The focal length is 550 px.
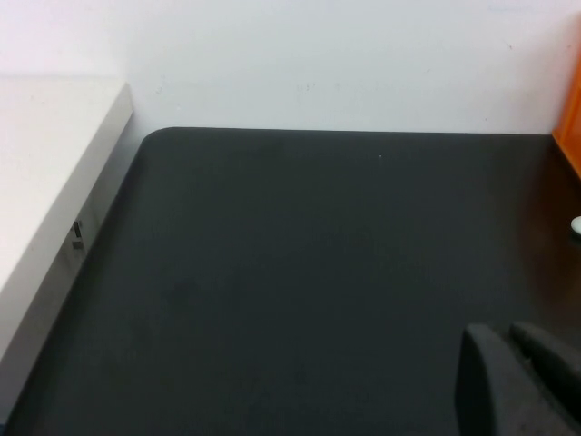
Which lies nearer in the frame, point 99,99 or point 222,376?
point 222,376

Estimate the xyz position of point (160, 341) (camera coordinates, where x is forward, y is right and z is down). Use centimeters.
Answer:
(35.6, -8.2, 7.6)

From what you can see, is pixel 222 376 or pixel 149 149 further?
pixel 149 149

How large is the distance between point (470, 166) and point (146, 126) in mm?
332

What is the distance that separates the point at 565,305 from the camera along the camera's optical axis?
37.8cm

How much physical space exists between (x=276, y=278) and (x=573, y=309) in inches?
8.03

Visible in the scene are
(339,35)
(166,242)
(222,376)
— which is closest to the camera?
(222,376)

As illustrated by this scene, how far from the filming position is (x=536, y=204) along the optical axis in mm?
464

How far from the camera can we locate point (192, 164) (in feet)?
1.700

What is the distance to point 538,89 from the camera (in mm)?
522

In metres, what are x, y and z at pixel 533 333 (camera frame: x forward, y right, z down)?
(0.105, 0.047, 0.021)

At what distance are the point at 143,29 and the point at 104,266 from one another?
24.2 centimetres

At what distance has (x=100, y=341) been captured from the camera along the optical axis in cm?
35.7

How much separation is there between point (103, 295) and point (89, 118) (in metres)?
0.193

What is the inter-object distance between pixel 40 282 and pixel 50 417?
100 mm

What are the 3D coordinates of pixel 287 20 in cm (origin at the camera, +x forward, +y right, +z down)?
(50.3, 0.0, -18.7)

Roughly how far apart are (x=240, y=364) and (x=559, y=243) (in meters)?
0.264

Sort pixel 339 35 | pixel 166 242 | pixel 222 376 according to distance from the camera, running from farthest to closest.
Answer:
pixel 339 35, pixel 166 242, pixel 222 376

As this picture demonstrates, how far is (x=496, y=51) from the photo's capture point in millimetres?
503

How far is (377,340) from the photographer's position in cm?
35.6

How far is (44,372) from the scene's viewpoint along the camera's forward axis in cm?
33.9

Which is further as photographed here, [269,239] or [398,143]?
[398,143]

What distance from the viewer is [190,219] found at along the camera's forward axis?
45.4 cm
